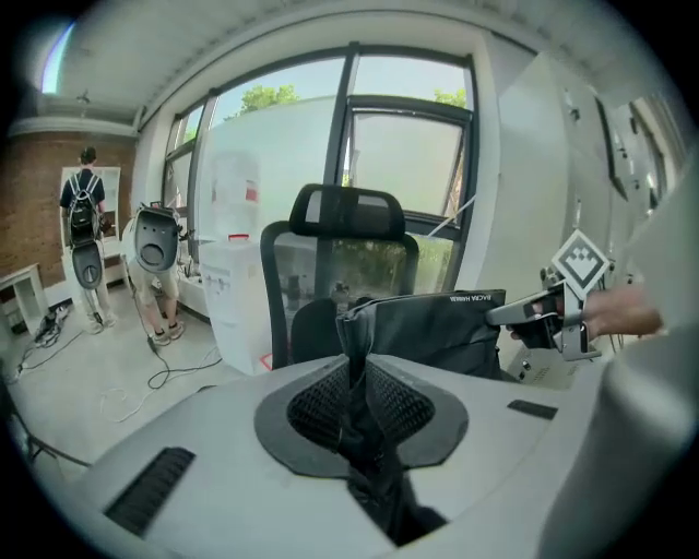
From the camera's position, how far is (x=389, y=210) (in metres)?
0.48

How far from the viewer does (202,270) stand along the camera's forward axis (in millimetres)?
706

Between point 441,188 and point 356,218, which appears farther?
point 441,188

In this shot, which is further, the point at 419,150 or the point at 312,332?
the point at 419,150

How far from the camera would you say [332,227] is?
0.48m

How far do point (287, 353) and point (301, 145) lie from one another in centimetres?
132.7

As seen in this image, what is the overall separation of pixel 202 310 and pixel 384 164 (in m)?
2.04

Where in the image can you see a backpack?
(82, 236)

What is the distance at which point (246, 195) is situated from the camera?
683 mm

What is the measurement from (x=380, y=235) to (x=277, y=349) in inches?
18.43

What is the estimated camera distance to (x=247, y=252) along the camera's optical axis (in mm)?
726

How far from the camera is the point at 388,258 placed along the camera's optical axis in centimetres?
53.2

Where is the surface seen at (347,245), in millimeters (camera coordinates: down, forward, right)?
(-101, 502, -12)

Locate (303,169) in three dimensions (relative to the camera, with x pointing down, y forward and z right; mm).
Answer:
(-781, 1039, -351)

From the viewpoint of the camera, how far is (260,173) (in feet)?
2.37

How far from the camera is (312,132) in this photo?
951 mm

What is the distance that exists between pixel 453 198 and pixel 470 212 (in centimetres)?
23.2

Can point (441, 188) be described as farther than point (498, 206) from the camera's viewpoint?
Yes
